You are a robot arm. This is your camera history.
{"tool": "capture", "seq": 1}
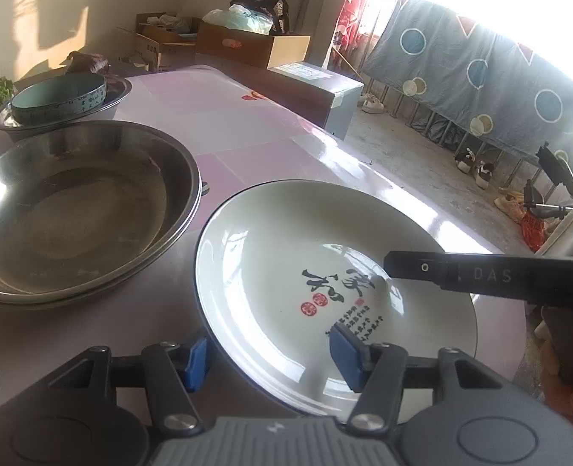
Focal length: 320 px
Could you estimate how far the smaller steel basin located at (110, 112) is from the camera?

0.275 m.

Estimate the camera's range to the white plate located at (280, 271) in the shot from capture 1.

It's roughly 0.191 m from the lens.

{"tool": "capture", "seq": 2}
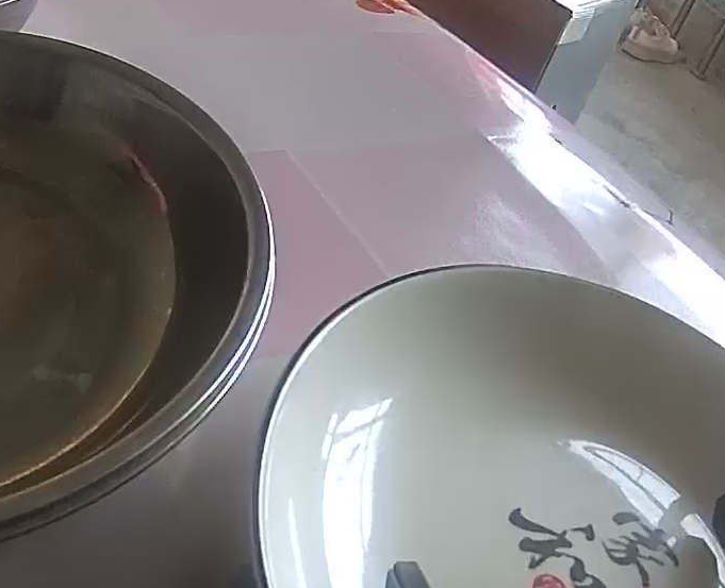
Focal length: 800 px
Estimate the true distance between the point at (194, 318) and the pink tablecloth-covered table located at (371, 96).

Straight line: 0.198 m.

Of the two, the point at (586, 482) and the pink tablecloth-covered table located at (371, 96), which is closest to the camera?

Looks like the point at (586, 482).

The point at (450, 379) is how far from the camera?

0.207 m.

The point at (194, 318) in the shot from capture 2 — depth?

Approximately 0.198 m.

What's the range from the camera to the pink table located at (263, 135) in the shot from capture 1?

Maybe 0.362 m.

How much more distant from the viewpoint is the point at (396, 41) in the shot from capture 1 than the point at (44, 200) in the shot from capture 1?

About 1.821 m further away.

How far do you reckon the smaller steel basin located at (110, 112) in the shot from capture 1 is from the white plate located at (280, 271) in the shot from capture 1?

I'd say 0.247 m.

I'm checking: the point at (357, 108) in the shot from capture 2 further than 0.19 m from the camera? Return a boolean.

true

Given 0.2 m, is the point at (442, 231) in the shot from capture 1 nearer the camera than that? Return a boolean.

false

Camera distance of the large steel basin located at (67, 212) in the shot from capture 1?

Estimated at 0.200 m.

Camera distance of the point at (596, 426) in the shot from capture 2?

About 0.215 m from the camera.

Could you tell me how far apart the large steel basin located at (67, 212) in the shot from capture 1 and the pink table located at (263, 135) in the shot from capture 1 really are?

0.234 m

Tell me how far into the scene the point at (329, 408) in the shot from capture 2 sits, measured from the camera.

The depth is 0.181 m.

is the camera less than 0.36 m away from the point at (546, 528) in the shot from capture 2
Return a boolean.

true

